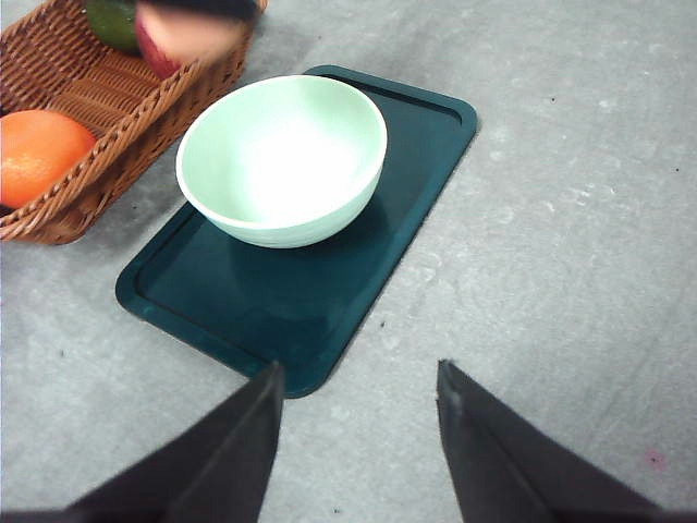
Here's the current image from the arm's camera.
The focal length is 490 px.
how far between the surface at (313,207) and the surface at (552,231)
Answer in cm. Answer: 16.4 centimeters
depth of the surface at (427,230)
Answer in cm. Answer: 34.3 centimeters
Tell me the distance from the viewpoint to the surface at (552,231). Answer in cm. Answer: 33.2 centimeters
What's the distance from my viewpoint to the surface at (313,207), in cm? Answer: 34.8 centimeters
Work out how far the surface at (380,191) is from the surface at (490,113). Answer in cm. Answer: 11.8 centimeters
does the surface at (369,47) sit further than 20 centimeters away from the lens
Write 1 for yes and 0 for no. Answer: 1
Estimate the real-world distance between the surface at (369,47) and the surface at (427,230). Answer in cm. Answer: 21.7 centimeters
